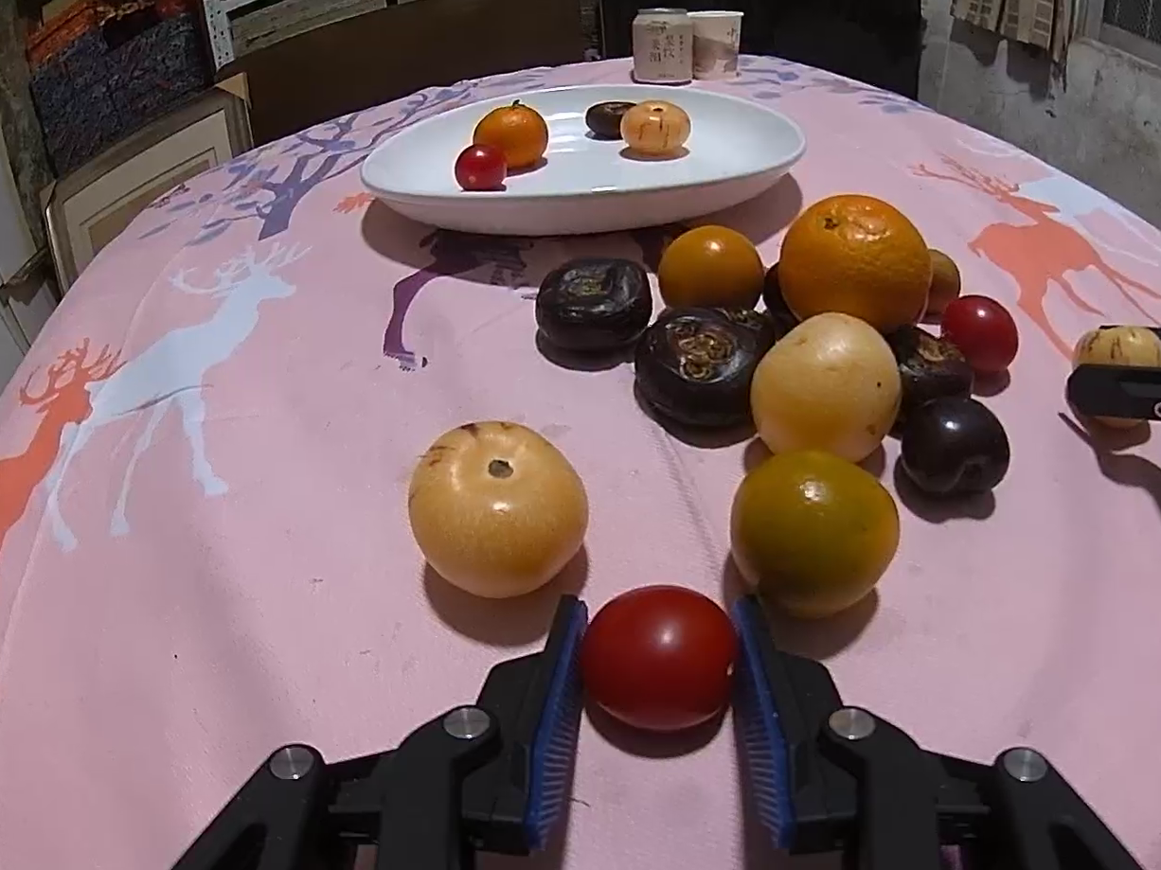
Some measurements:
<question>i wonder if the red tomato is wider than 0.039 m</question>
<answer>no</answer>
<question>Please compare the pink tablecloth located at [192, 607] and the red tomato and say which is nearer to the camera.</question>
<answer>the red tomato</answer>
